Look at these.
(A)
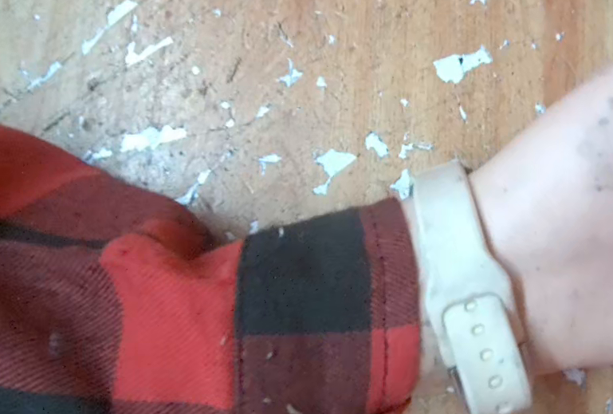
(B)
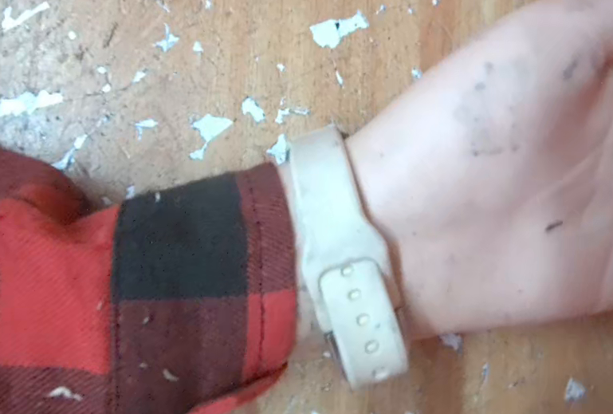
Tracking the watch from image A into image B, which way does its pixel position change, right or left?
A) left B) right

A)

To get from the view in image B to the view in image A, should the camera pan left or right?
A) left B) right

A)

